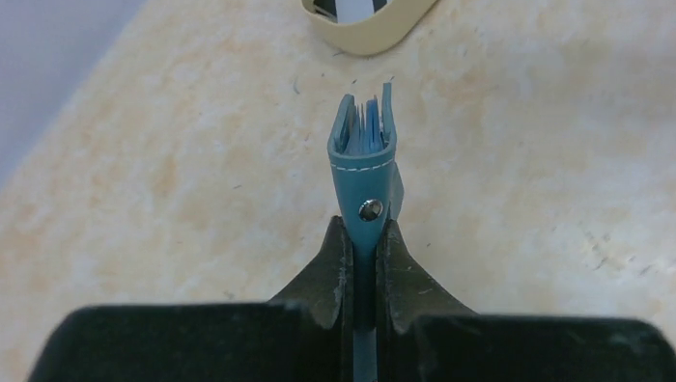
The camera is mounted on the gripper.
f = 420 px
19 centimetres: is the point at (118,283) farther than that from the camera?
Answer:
Yes.
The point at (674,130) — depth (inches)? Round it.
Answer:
9
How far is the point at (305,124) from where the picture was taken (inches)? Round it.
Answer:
14
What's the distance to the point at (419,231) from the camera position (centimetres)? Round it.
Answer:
27
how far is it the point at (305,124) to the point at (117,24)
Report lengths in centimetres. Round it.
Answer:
39
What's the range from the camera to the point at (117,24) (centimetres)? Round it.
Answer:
58
